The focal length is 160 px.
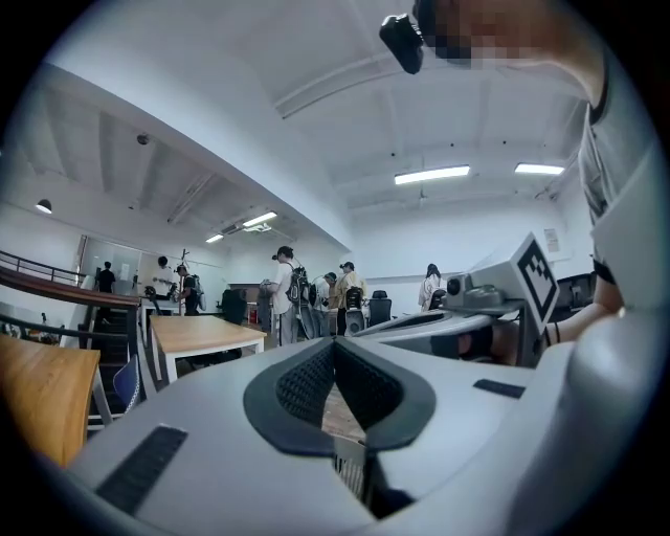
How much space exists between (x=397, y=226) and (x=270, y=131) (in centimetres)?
296.7

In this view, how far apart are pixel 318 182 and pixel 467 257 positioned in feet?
10.673

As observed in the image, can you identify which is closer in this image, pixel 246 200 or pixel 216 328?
pixel 216 328

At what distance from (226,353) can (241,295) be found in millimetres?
602

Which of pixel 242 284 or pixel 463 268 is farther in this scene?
pixel 242 284

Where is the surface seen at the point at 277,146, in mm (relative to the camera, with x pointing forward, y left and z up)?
(1487, 624, 1338)

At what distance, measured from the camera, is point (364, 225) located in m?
3.624

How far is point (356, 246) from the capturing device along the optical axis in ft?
11.927

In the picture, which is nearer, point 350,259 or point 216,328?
point 216,328

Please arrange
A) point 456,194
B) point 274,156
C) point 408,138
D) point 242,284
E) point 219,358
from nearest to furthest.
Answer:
point 219,358, point 274,156, point 408,138, point 456,194, point 242,284

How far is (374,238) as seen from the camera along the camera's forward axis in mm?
3508

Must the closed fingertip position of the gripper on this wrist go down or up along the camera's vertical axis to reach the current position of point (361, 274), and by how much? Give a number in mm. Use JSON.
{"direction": "down", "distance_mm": 189}

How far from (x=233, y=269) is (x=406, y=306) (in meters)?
5.625

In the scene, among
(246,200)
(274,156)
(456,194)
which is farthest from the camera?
(246,200)

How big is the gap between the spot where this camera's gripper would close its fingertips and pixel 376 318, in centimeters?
324.0

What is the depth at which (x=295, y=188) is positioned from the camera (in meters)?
1.773

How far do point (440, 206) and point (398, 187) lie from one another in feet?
3.681

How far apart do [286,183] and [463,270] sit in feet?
11.673

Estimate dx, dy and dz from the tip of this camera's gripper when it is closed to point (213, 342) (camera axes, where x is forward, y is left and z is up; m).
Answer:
(0.700, 0.782, -0.456)

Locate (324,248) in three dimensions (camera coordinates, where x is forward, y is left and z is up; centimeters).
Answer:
(400.4, 23.6, 39.7)

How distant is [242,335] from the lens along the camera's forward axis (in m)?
1.069

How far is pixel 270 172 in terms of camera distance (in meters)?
1.402

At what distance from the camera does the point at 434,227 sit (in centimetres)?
302.4

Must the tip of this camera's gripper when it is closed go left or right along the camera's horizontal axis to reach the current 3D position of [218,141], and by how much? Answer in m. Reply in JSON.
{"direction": "left", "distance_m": 0.898}

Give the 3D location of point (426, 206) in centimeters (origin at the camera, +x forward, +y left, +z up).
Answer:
(311.9, -208.9, 128.6)

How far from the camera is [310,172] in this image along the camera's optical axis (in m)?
2.084

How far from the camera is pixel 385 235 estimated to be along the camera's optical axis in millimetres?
3417
